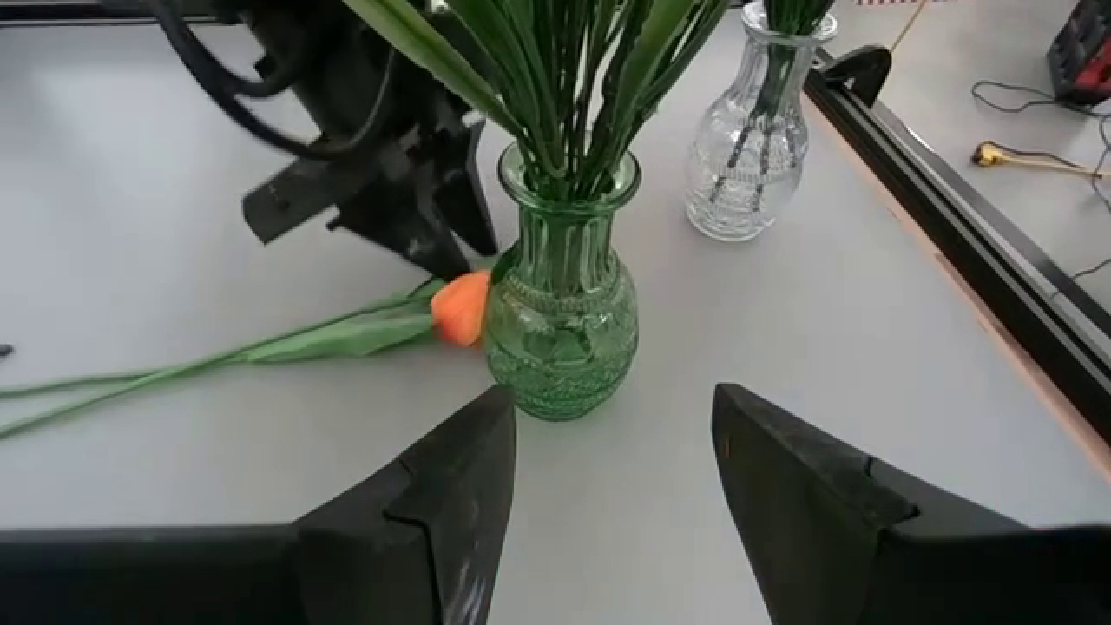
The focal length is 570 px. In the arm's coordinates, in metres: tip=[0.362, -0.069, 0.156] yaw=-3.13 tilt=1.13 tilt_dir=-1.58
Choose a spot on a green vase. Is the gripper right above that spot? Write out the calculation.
Green vase: pixel (561, 304)
Going straight down, the gripper lands: below the picture
Error right in the picture ≈ -0.009 m
Error up in the picture ≈ 0.098 m
Picture right, in the arm's axes = (cos(yaw), sin(yaw)) = (cos(-3.13), sin(-3.13)) = (-1.000, -0.012)
Picture up, in the arm's axes = (-sin(yaw), cos(yaw)) = (0.012, -1.000)
Move = error right * picture right + error up * picture up = -0.009 * (-1.000, -0.012) + 0.098 * (0.012, -1.000) = (0.010, -0.098) m
Goal = tip + move = (0.362, -0.069) + (0.010, -0.098) = (0.372, -0.167) m
Length of the move = sqrt(0.010^2 + (-0.098)^2) = 0.099 m
Lined up (within 0.02 m)? 0.099 >= 0.02, so no
